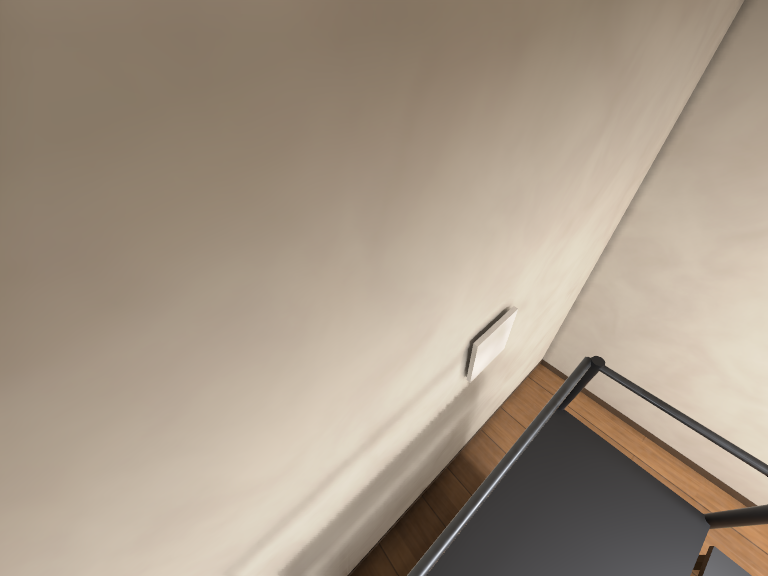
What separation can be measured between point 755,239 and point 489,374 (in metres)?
1.440

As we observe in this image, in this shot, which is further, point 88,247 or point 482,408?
point 482,408

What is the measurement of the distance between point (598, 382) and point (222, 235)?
3314mm

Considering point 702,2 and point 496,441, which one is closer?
point 702,2

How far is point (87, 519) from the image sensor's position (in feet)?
1.248

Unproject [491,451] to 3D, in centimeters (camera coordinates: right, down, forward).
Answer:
(99.3, 151.1, 260.3)

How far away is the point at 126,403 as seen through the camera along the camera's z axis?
332mm

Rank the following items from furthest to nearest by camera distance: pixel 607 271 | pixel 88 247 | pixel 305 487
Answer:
pixel 607 271
pixel 305 487
pixel 88 247

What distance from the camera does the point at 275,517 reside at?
76.2 centimetres

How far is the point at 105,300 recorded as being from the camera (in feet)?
0.877

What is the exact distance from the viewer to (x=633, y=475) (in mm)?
942

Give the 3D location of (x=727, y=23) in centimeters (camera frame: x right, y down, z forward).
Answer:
(132.8, -102.2, 108.9)

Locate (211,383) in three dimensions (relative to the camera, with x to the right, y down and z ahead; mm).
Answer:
(-243, 134, 396)

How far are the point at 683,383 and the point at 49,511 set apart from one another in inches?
121.61

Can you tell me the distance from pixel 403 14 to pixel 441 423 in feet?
5.185

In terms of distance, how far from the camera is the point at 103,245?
0.807ft

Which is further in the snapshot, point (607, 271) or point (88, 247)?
point (607, 271)

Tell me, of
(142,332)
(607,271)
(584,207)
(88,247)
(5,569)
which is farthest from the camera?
(607,271)

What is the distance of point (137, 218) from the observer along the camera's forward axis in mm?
251

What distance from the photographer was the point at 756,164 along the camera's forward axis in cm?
125.8

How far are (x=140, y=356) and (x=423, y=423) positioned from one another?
1.162 meters

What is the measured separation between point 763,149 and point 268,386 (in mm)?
2130

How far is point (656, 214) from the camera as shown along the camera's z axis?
1.627m
